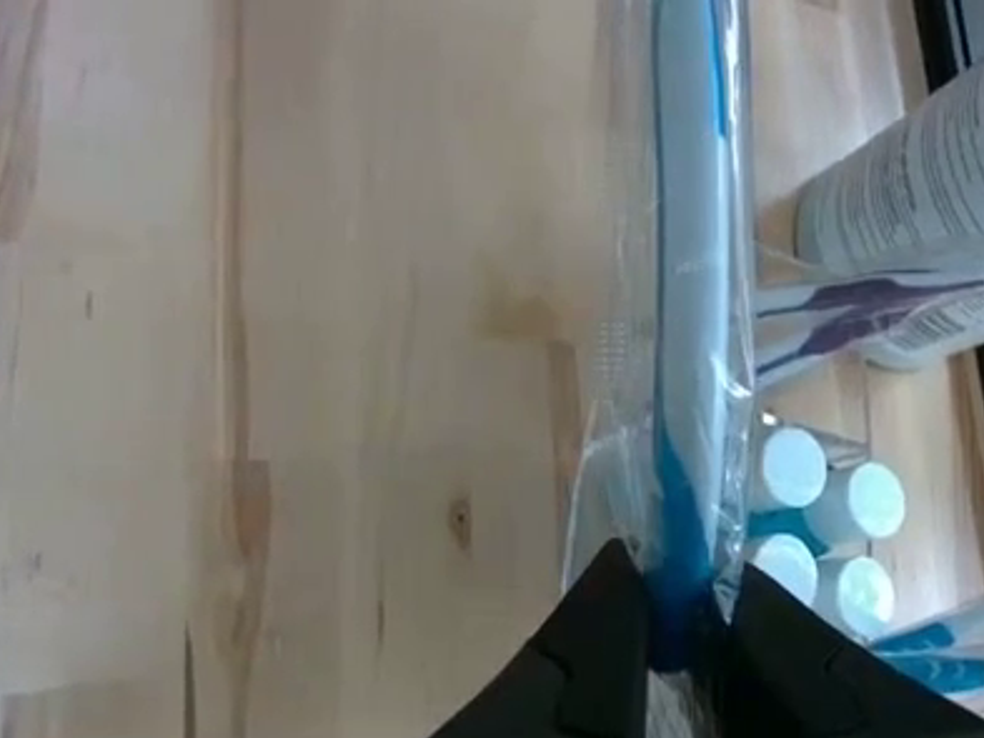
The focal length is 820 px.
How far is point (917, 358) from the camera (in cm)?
36.6
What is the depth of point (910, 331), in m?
0.346
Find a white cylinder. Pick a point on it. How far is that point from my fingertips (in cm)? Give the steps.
Where the fingertips would meet: at (678, 583), depth ≈ 10.9 cm
White cylinder: at (789, 454), depth ≈ 22.4 cm
Ahead = object depth − fingertip depth = 22.4 − 10.9 = 11.5 cm
Right of the fingertips ≈ 4.2 cm
Down from the fingertips ≈ -1.6 cm
Total distance = √(ahead² + right² + down²) = √(11.5² + 4.2² + (-1.6)²) = 12.3 cm
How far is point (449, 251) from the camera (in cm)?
29.7
